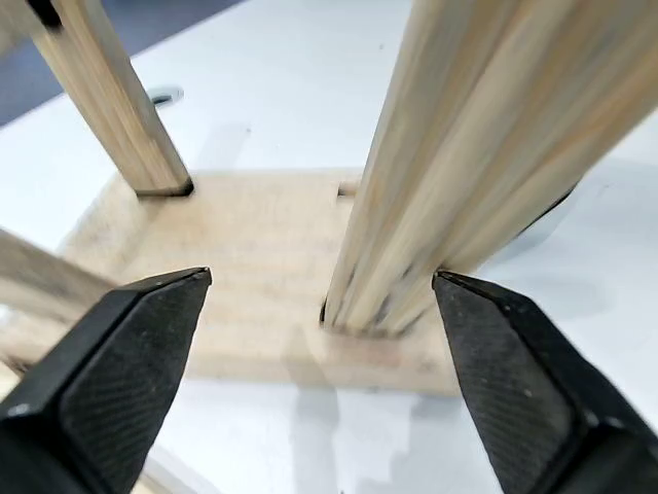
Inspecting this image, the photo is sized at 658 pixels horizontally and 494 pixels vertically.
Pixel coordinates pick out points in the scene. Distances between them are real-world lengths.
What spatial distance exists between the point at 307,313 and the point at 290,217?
0.253 feet

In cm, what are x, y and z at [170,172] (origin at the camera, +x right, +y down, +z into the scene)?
(-10.9, -6.3, 21.6)

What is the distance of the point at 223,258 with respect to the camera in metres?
0.20

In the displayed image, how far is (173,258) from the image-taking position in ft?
0.63

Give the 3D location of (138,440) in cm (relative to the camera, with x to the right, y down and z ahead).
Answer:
(-3.9, 3.7, 6.4)

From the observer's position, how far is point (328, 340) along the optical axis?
16.2cm

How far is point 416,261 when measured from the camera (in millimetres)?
100

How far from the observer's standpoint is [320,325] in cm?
16.7

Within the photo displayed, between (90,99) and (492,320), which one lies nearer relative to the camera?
(492,320)

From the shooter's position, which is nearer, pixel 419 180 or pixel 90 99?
pixel 419 180

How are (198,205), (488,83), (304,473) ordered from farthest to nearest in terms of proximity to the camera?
1. (198,205)
2. (304,473)
3. (488,83)

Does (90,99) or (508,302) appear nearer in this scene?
(508,302)

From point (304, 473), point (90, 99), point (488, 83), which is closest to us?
point (488, 83)

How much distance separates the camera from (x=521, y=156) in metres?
0.07

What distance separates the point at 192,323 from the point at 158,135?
16.2cm

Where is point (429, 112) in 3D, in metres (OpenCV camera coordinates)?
(0.022, -0.033, 0.068)

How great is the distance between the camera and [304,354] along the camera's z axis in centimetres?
15.8

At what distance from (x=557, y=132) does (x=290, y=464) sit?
0.15 metres

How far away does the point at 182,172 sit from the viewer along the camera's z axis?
225 millimetres

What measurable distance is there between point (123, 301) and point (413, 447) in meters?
0.13

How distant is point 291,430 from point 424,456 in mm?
59

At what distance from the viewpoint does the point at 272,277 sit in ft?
0.61

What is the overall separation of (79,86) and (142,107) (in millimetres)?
31
